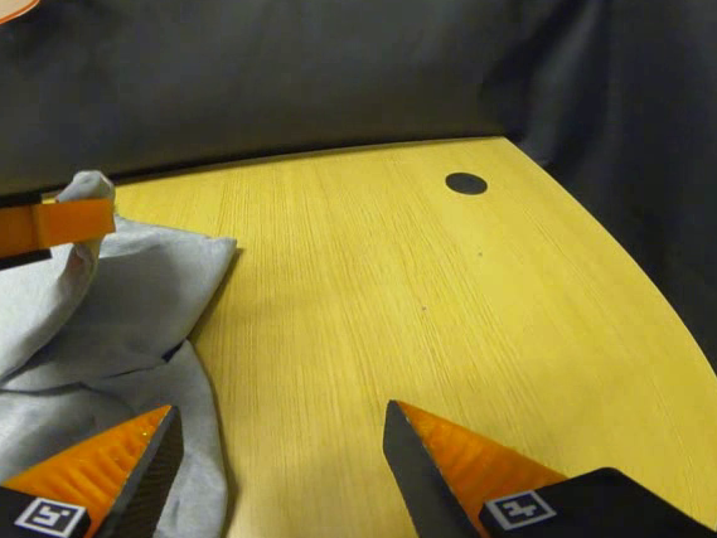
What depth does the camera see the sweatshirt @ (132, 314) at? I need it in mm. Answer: 303 mm from the camera.
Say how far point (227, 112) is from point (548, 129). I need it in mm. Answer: ~592 mm
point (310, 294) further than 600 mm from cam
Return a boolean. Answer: false
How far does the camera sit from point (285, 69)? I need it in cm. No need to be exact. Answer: About 47 cm.
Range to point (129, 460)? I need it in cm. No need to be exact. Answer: Its depth is about 9 cm.
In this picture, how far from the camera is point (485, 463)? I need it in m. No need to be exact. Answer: It's 0.11 m away.
